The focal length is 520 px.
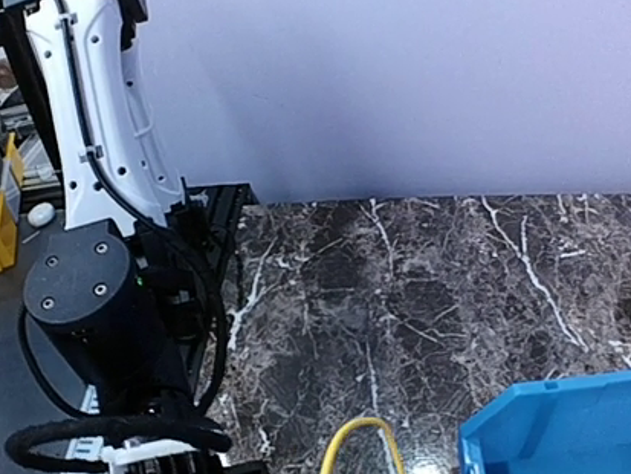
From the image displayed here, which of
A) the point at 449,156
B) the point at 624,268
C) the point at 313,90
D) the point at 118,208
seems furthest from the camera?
the point at 449,156

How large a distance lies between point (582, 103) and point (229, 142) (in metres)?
0.523

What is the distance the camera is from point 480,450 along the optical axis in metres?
0.405

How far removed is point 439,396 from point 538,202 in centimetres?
36.5

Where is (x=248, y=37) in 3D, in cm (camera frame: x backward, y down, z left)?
(-65.5, -26.4, 8.5)

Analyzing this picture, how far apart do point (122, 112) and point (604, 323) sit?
1.750 ft

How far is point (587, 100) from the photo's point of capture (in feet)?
2.232

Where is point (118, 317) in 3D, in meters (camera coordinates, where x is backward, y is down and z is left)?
(-0.220, 0.035, 0.088)

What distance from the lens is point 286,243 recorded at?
697mm

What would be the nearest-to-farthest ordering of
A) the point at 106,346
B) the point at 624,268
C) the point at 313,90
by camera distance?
the point at 106,346 → the point at 624,268 → the point at 313,90

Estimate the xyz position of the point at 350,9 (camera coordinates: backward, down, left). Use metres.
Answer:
(-0.626, -0.289, -0.047)

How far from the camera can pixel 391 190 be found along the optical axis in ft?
2.620

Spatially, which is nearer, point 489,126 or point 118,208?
point 118,208

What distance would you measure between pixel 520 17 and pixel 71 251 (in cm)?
61.9

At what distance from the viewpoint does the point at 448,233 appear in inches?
26.75

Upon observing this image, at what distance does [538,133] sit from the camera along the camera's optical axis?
722mm

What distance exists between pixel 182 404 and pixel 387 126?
55.9cm

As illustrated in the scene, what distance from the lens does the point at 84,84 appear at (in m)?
0.311

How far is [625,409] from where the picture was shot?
0.375m

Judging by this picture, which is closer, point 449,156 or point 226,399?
point 226,399

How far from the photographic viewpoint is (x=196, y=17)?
0.636 metres

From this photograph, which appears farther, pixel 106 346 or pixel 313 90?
pixel 313 90

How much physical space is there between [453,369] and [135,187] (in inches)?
14.36
